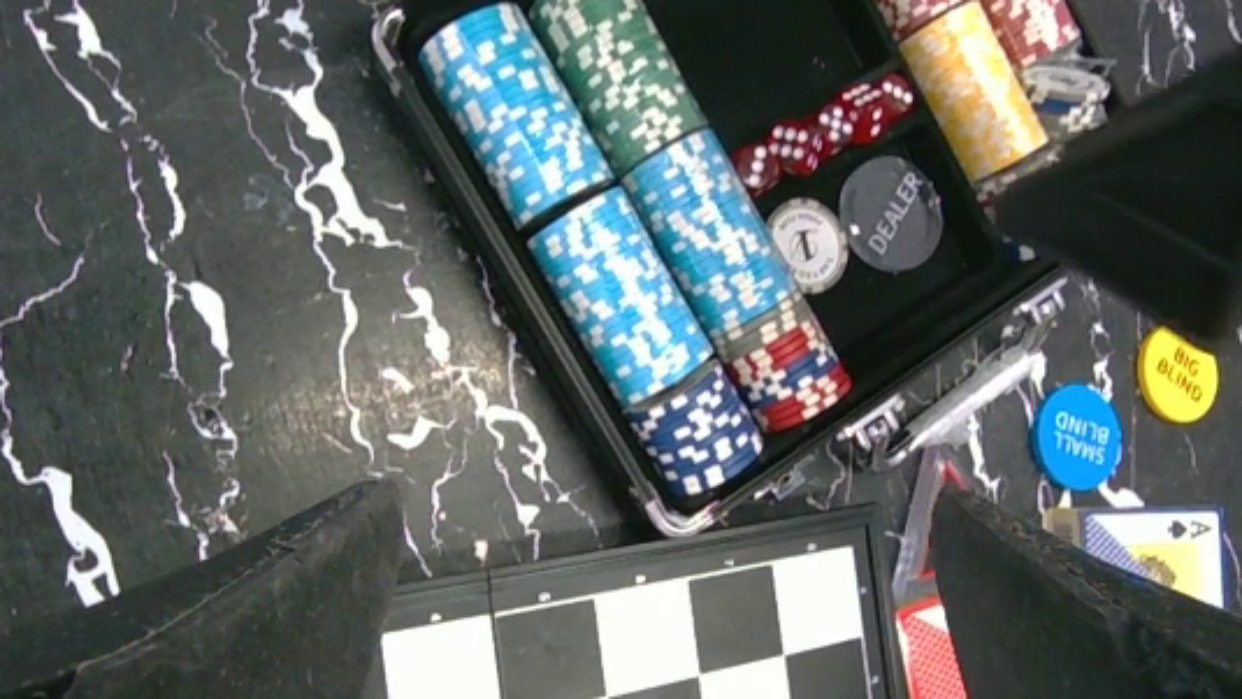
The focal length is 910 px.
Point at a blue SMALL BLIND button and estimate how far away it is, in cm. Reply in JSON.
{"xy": [1080, 430], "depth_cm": 42.9}
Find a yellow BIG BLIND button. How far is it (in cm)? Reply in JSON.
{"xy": [1175, 375], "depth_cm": 45.5}
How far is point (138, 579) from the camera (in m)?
0.289
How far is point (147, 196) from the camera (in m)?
0.301
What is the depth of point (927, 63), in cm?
38.0
